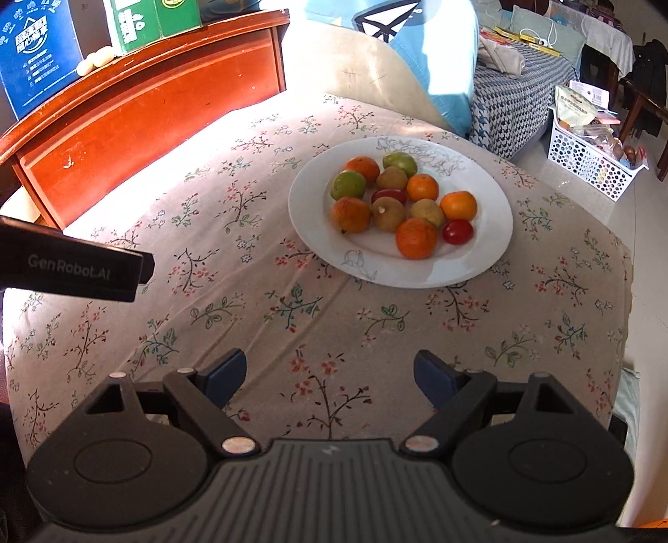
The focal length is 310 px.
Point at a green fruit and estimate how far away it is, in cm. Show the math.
Pixel: (349, 183)
Endpoints: (331, 186), (366, 183)
Size in the image = √((366 − 331)² + (186 − 183)²) = 35 px
True size ≈ 3.0 cm
Distance = focal length × true size ÷ size in the image = 310 × 3.0 ÷ 35 = 26.6 cm
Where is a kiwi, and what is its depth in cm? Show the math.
Pixel: (388, 211)
Endpoints: (374, 202), (399, 224)
Size in the image = √((399 − 374)² + (224 − 202)²) = 33 px
True size ≈ 2.6 cm
Distance = focal length × true size ÷ size in the image = 310 × 2.6 ÷ 33 = 24.4 cm
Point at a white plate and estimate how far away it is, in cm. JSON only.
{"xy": [370, 255], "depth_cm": 23.1}
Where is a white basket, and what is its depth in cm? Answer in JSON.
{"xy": [576, 155], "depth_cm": 79.4}
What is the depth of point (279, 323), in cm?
21.0
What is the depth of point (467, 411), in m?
0.07
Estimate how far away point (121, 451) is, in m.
0.05
